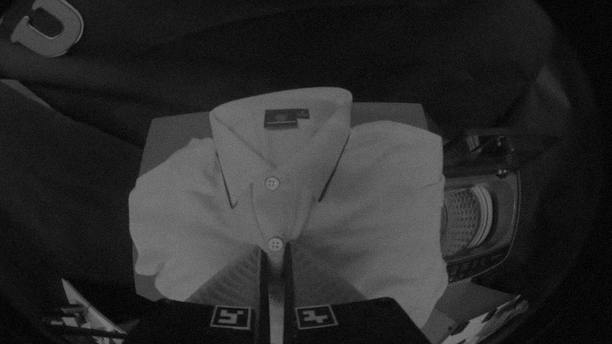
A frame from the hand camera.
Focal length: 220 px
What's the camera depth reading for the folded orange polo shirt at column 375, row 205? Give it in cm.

17.1 cm

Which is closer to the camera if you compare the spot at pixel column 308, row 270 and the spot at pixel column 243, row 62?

the spot at pixel column 308, row 270

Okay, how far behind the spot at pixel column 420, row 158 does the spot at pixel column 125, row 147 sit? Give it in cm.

54.6 cm

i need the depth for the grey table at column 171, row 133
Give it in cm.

28.3 cm

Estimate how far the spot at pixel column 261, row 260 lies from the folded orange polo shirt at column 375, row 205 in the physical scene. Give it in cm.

10.1 cm

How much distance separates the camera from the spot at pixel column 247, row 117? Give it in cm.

19.1 cm

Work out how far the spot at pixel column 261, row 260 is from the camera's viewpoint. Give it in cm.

12.0 cm

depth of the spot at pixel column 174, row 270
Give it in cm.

14.2 cm

